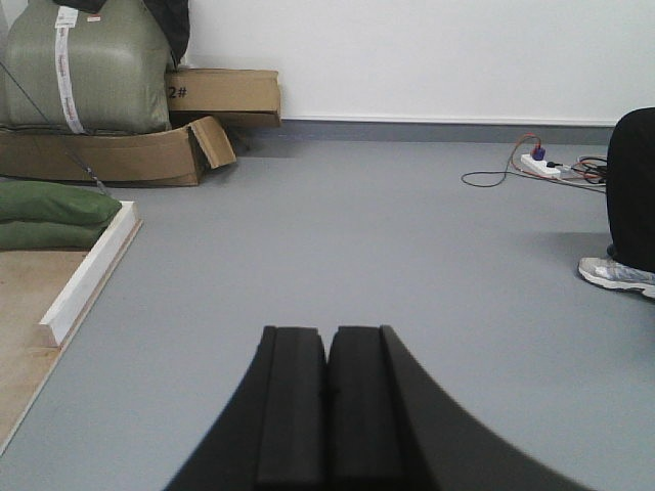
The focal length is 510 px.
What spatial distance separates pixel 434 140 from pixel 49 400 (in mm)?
2102

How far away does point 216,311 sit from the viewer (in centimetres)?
150.7

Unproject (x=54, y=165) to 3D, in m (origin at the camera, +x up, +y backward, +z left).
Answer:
(0.260, -2.125, 1.132)

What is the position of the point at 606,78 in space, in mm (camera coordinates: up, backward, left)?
(728, -2487, -1359)

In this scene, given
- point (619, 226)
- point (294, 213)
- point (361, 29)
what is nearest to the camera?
point (619, 226)

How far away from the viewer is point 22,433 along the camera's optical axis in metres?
1.145

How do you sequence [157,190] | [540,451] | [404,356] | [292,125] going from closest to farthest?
[404,356] → [540,451] → [157,190] → [292,125]

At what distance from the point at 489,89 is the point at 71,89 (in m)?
1.882

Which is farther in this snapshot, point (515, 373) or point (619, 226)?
point (619, 226)

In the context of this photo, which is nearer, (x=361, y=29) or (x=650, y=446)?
(x=650, y=446)

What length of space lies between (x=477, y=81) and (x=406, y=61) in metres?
0.367

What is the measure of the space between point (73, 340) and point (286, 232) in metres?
0.790

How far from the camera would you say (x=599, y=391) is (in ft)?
4.210

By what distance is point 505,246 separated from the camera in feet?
6.074

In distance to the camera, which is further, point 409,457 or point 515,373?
point 515,373

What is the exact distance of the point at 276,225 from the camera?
1.936 metres

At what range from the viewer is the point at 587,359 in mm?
1375

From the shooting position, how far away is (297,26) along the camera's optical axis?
2.384m

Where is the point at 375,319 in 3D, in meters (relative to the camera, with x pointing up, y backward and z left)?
(-0.268, -1.473, -0.140)

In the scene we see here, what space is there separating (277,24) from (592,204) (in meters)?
1.608

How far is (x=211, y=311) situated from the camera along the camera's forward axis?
1507mm

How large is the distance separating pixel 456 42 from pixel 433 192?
768 millimetres

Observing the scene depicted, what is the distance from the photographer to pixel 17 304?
1.495 m
